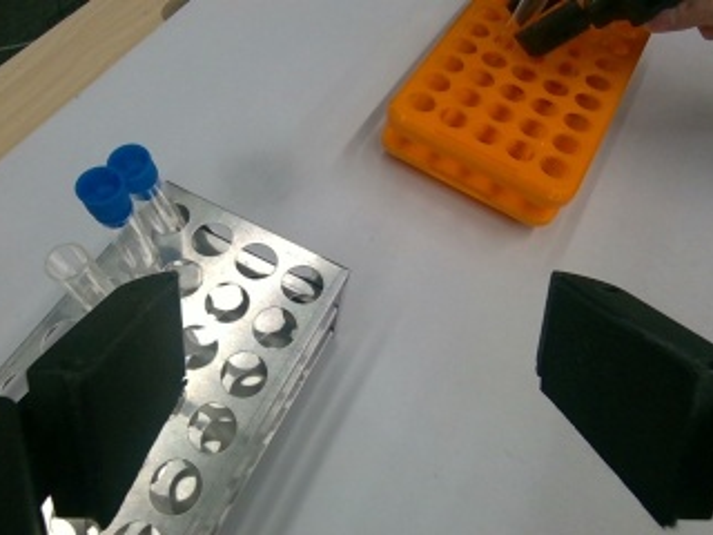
[request] Measure how much further back the spot at (491, 397) is relative to the metal rack at (259, 335).
(a) 7.6 cm (b) 11.0 cm
[reply] (a)
[request] Is it the spot at (112, 183) or the spot at (573, 509) that's farther from the camera?
(a) the spot at (112, 183) (b) the spot at (573, 509)
[reply] (b)
[request] Do you think the spot at (397, 360) or the spot at (321, 36) is closer to the camera?
(a) the spot at (321, 36) (b) the spot at (397, 360)
[reply] (b)
[request] How far away from the viewer does the spot at (702, 288) sit?
(a) 98.3 cm (b) 56.8 cm (c) 32.9 cm
[reply] (c)
[request] Depth reading at the spot at (310, 74)?
(a) 70.4 cm (b) 38.0 cm
[reply] (b)
